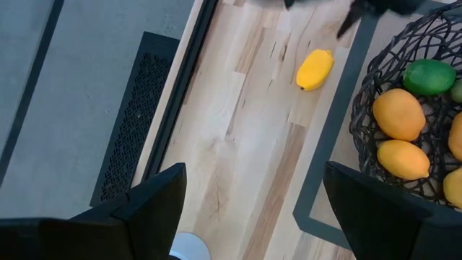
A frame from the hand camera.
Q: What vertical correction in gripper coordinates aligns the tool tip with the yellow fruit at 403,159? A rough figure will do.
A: Down 9 cm.
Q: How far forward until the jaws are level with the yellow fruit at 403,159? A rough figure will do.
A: 19 cm.
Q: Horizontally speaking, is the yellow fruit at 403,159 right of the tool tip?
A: Yes.
